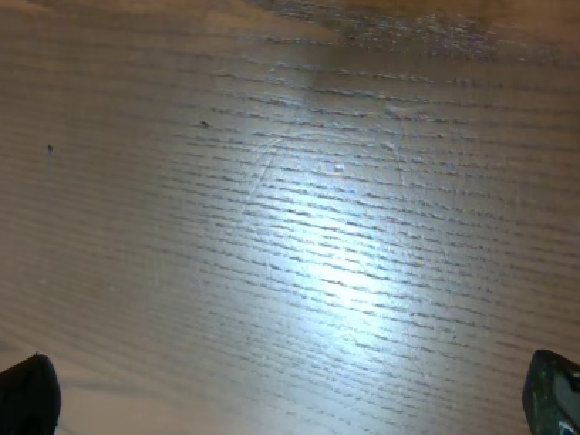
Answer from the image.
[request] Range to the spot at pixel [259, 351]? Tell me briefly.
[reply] That's 7.8 inches.
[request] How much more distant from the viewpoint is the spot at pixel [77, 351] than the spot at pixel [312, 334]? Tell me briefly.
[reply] Around 2.2 inches deeper.
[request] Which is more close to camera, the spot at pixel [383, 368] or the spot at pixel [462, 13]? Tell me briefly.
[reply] The spot at pixel [462, 13], by the look of it.
